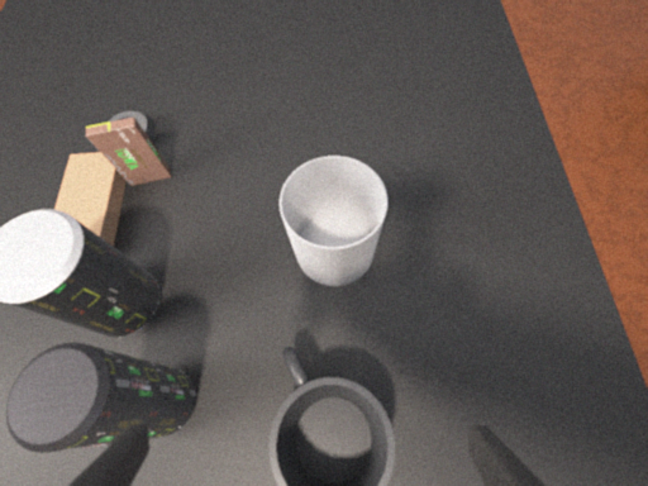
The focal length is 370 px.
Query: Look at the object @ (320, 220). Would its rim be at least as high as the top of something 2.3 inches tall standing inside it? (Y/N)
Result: Y
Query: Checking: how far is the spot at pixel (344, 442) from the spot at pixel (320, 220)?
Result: 7.8 inches
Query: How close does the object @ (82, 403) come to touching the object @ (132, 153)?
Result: 7.9 inches
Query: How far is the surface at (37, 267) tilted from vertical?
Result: 90°
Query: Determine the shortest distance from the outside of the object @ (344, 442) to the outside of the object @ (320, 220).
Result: 2.6 inches
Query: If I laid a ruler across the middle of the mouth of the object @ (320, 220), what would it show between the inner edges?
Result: 3.1 inches
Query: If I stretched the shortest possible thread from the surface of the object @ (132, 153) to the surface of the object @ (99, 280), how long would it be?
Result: 3.9 inches
